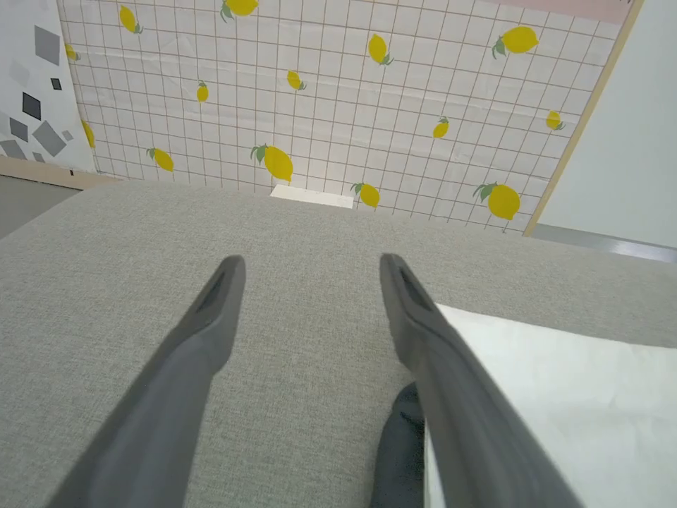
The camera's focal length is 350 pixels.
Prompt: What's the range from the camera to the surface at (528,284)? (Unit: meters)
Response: Approximately 0.348 meters

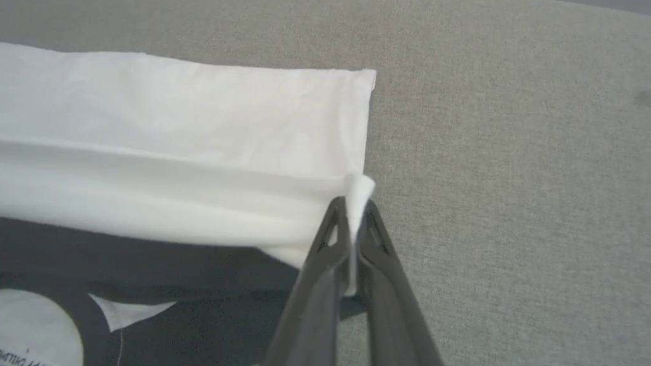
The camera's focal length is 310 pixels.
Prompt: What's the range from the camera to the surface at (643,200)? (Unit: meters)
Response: Approximately 0.175 meters

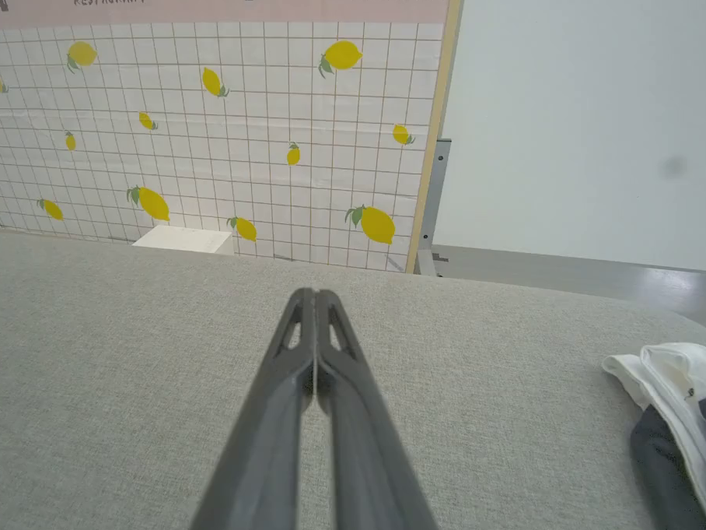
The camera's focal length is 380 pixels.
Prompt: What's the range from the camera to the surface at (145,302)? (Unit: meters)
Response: Approximately 0.345 meters

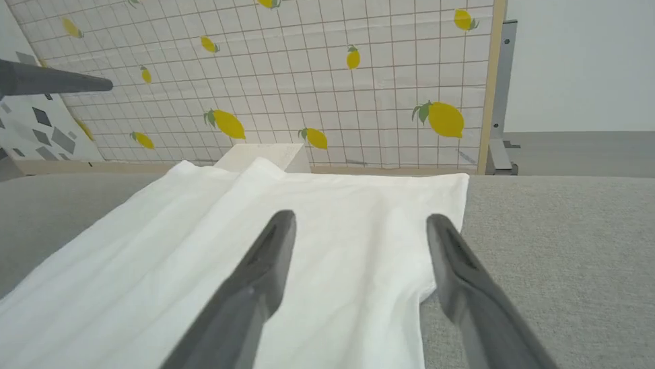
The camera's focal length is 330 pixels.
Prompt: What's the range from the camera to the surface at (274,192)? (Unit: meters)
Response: Approximately 0.343 meters

